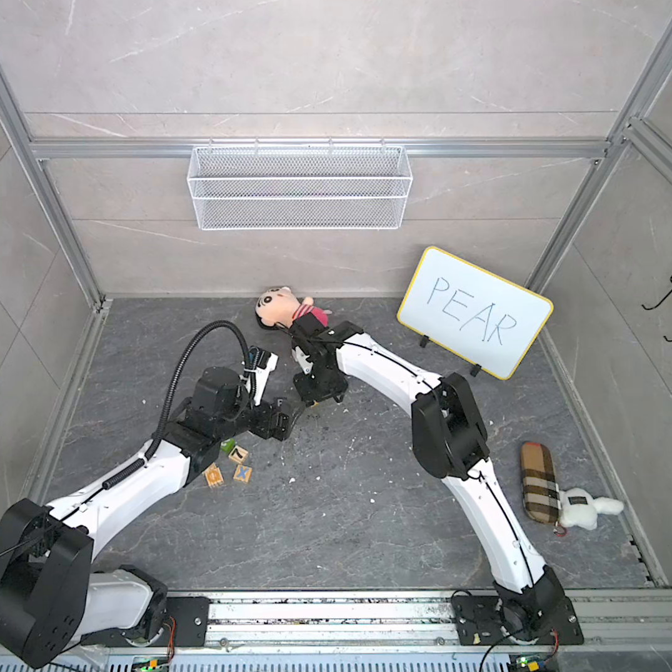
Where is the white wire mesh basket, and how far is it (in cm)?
(369, 197), 89.7 cm
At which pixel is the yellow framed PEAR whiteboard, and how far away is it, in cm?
(496, 324), 101.9 cm
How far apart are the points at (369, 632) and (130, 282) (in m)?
0.97
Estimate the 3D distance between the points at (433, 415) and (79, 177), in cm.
89.3
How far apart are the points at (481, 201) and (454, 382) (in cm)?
59.8
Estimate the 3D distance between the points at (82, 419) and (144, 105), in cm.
66.4
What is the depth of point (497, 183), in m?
1.02
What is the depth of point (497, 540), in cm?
64.6
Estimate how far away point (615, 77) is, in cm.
84.8
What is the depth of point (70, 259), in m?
1.13
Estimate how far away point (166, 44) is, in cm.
79.6
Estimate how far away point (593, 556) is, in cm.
82.3
